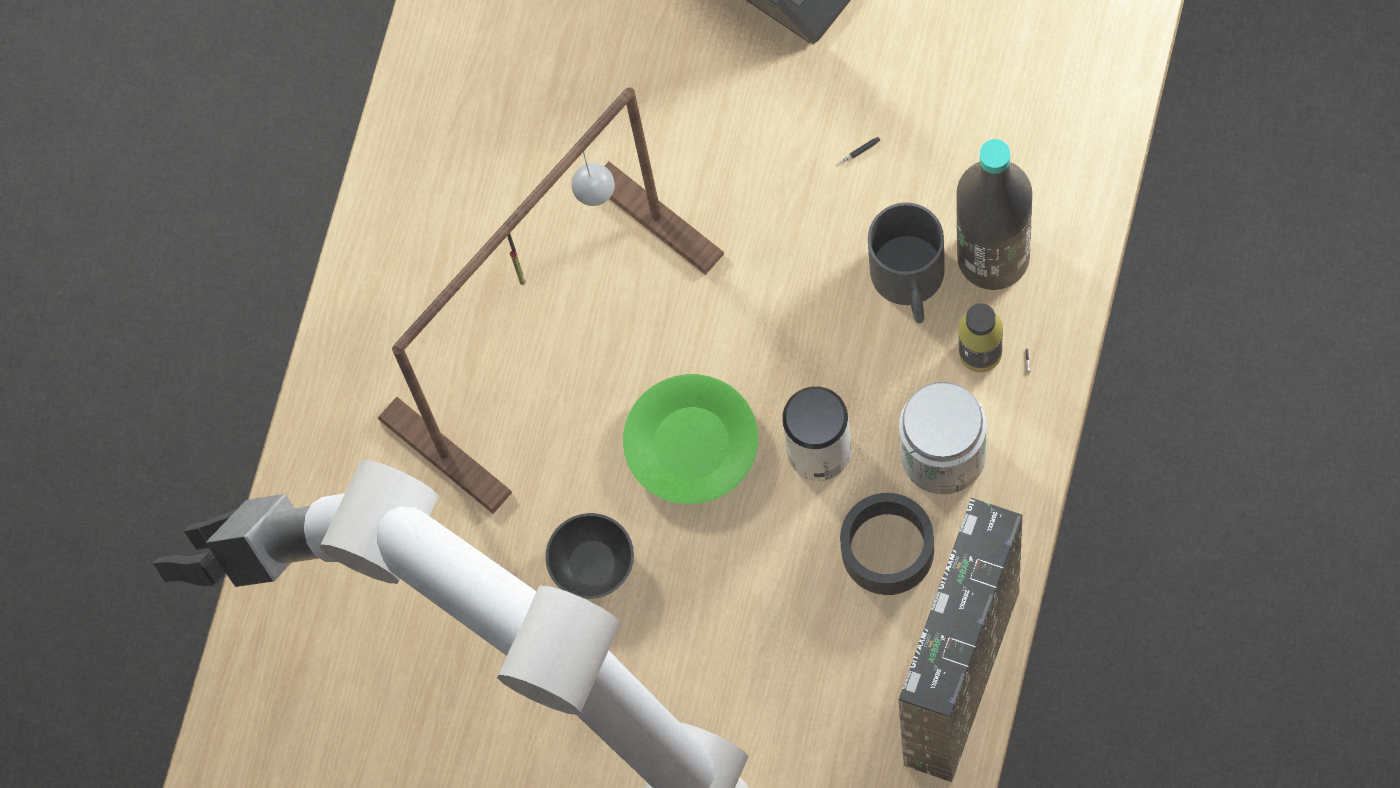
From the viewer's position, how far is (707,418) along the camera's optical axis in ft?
13.649

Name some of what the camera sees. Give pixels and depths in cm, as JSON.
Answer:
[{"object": "bottle", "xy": [980, 338], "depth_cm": 407.3}]

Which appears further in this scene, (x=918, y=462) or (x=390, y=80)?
(x=390, y=80)

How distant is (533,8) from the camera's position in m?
4.315

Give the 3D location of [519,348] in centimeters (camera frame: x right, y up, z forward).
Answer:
(-18.9, 4.8, 420.1)

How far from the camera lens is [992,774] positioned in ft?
13.233

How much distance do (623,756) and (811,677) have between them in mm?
419

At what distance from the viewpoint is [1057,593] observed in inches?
186.54

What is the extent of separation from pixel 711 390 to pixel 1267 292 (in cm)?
95.8

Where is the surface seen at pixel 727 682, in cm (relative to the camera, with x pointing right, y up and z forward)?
(2.8, -29.3, 408.0)

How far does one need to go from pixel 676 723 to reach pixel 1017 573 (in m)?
0.437

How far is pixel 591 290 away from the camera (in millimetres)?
4215

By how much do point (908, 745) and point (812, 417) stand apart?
346mm

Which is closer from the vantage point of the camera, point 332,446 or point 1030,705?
point 332,446

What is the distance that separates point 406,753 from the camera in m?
4.079

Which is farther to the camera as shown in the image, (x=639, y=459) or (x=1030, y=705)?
(x=1030, y=705)

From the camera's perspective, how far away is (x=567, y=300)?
13.822ft

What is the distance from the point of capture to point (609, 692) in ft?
11.702
